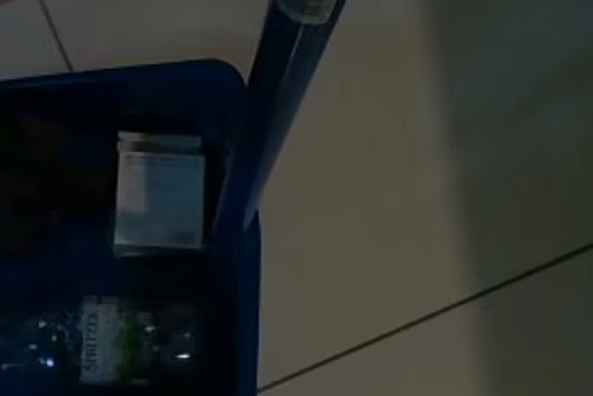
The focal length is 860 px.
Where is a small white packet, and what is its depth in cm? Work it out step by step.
Pixel: (157, 189)
Endpoints: (159, 135), (159, 247)
Size in pixels = 247 - 135 = 112 px
Actual size ≈ 8.5 cm
Depth = focal length × actual size / size in pixels = 860 × 8.5 / 112 = 65.3 cm
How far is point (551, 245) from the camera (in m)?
0.69
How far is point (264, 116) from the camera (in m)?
0.32
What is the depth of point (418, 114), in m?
0.69
